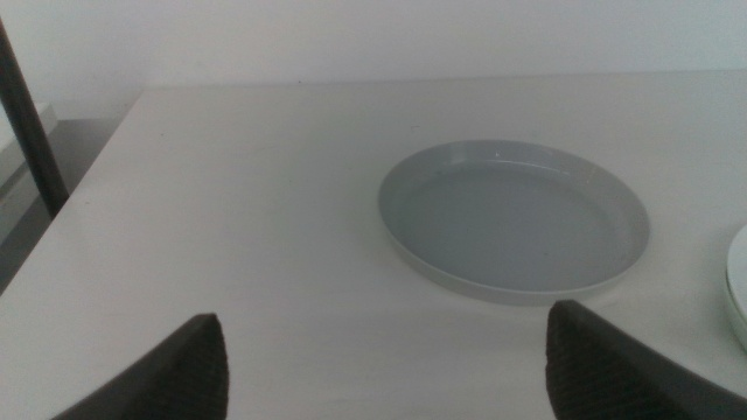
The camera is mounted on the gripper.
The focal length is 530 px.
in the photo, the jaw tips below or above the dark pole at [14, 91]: below
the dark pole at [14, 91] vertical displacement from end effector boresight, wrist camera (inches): up: 0.5
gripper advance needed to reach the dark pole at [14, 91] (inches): 10.6
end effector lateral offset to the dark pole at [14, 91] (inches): left: 9.8
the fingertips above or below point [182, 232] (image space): below
